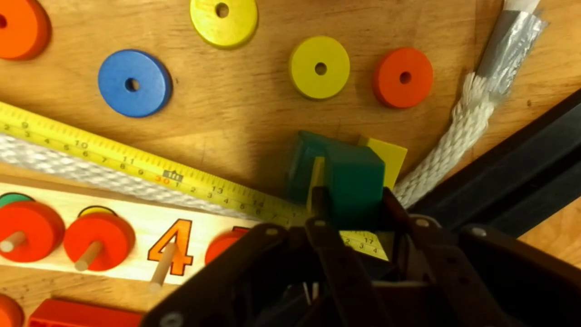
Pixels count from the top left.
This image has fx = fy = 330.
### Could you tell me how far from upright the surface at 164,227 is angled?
89 degrees

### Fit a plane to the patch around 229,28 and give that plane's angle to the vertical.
89 degrees

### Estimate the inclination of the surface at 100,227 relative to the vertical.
86 degrees

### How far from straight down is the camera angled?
17 degrees

